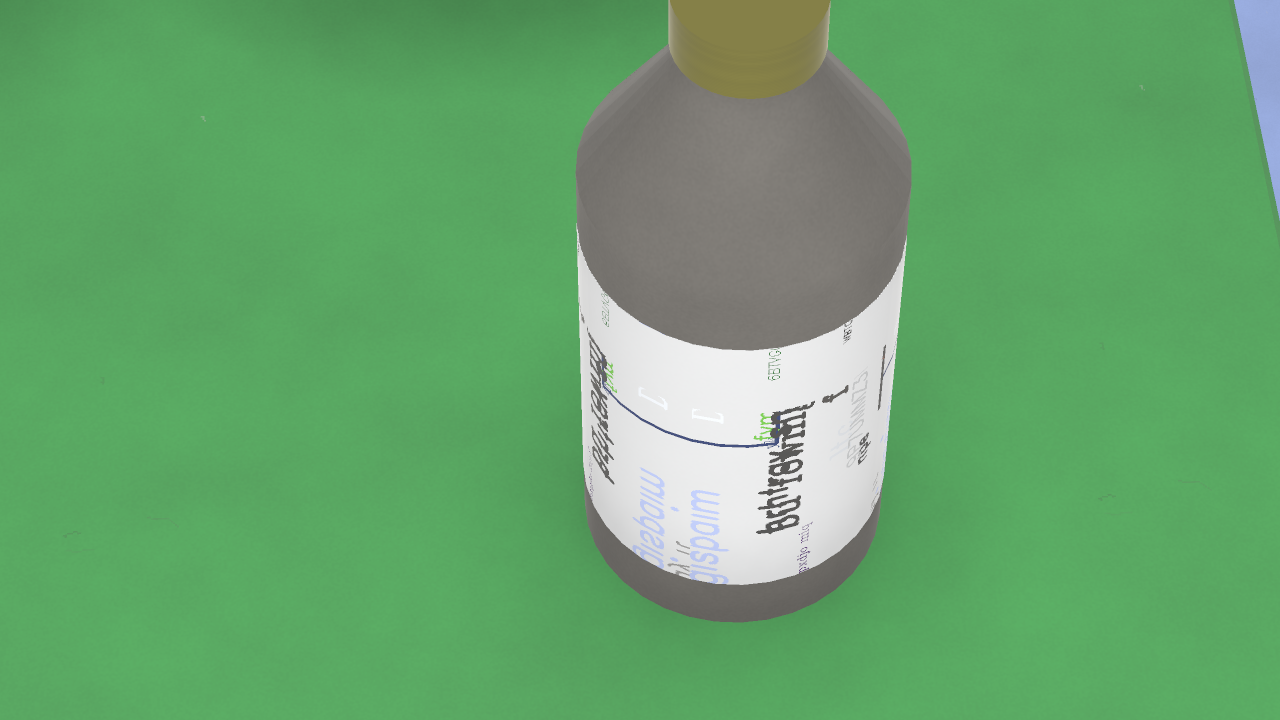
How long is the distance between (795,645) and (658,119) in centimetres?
14.3

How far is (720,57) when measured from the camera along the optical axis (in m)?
0.60

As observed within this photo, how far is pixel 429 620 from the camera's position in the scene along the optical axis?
0.72 m

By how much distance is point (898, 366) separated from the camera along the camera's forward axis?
75.8cm

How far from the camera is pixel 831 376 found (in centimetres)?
65.3

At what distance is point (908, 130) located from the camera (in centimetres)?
80.2

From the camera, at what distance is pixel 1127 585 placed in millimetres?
721

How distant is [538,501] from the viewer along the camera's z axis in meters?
0.73

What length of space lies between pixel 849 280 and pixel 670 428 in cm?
5.5

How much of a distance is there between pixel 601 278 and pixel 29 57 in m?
0.23

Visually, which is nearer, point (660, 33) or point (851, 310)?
point (851, 310)

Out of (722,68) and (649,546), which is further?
(649,546)

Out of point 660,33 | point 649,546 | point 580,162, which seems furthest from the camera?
point 660,33

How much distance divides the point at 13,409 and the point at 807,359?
0.21 m

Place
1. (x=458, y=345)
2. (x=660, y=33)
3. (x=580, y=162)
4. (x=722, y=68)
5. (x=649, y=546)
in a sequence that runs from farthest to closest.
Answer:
(x=660, y=33), (x=458, y=345), (x=649, y=546), (x=580, y=162), (x=722, y=68)

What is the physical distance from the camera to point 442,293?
0.77 m

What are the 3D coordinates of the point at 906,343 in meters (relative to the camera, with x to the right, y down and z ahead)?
(0.062, -0.004, 0.762)

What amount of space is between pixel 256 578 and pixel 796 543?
0.397ft

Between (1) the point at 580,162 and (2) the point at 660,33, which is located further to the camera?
(2) the point at 660,33

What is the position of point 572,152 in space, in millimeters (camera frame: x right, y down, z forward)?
(-16, -50, 798)

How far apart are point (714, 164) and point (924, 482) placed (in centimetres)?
14.6

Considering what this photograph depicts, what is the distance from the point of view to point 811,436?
66.6cm

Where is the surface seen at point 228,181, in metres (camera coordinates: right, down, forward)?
(-0.099, -0.043, 0.793)
